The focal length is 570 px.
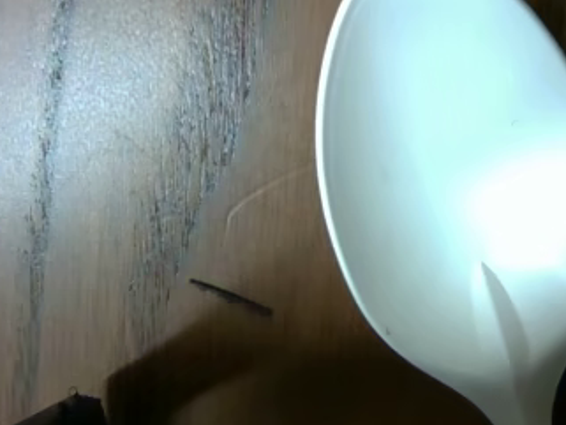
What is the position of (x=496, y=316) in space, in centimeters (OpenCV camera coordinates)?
(3.3, 1.6, 8.4)

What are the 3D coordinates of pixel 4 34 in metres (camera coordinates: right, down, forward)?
(-0.040, -0.026, 0.092)

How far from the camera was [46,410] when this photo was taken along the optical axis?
91 millimetres

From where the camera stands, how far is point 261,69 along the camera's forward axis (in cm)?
8.6

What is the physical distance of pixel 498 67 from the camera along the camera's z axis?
0.248 feet

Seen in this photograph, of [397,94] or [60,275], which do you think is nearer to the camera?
[397,94]

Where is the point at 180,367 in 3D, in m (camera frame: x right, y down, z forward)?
(-0.017, 0.026, 0.100)

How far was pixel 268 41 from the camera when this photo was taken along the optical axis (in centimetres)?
8.5

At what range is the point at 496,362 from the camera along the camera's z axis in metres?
0.085

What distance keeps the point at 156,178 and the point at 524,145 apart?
5.6cm

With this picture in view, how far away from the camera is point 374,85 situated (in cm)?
7.9

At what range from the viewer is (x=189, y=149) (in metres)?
0.091

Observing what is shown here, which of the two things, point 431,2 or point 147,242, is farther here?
point 147,242

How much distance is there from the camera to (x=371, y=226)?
8.3 centimetres

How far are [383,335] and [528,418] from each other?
0.091 feet

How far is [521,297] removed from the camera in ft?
0.271

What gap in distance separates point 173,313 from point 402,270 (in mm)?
39

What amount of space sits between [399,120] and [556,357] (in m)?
0.044

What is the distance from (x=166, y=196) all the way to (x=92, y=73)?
21 millimetres
